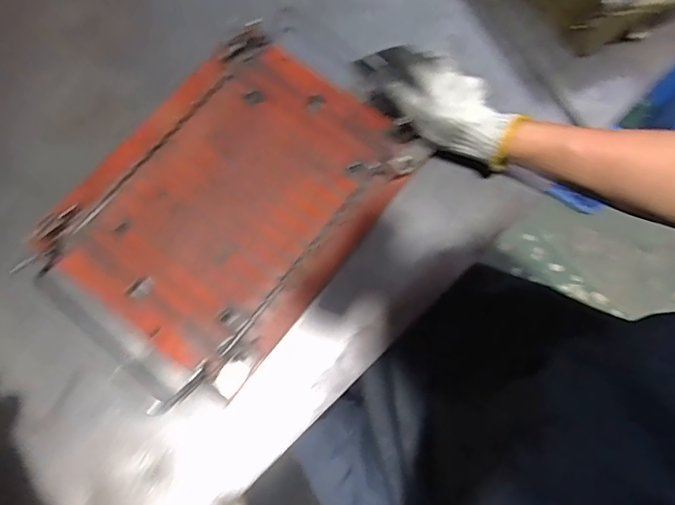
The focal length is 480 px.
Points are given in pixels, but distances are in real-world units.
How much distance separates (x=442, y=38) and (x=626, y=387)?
40.1 cm

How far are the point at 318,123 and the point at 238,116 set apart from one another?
80 mm

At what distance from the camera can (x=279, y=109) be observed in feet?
1.611

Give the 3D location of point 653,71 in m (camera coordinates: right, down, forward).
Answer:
(0.338, -0.194, 0.517)

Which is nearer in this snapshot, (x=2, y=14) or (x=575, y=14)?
(x=575, y=14)

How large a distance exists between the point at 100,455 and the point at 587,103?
582mm

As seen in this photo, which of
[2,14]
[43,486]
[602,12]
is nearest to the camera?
[43,486]

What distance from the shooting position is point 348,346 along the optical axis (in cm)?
43.7

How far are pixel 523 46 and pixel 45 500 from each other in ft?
2.061

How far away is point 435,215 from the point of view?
1.522 feet

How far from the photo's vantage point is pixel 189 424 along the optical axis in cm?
40.4

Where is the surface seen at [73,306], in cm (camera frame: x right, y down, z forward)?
(-23.9, 4.9, 43.9)

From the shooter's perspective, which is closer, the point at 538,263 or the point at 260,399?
the point at 260,399

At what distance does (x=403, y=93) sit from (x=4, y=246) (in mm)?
406

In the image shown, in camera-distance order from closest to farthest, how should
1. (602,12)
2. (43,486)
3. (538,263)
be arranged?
(43,486), (602,12), (538,263)

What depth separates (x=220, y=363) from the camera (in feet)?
1.359

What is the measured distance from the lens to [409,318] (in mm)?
454

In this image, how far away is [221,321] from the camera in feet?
1.388

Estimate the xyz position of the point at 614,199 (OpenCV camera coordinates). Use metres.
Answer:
(0.229, -0.044, 0.400)

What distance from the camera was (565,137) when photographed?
400mm

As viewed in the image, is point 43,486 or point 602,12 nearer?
point 43,486

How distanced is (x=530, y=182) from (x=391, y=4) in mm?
249

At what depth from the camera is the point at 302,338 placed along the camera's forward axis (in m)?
0.427
